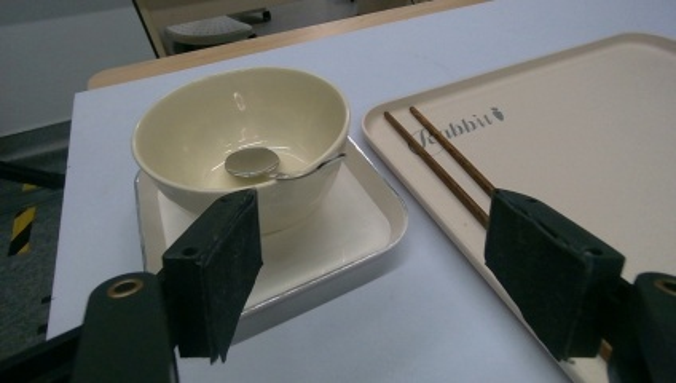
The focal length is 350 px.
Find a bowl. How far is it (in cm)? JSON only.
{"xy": [275, 107], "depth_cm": 24.7}
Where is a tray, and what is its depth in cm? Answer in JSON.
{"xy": [560, 122], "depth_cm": 29.5}
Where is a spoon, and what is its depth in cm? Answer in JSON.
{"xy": [252, 163], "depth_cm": 23.8}
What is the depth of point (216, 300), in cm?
7.1
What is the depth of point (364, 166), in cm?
24.5
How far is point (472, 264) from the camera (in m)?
0.20
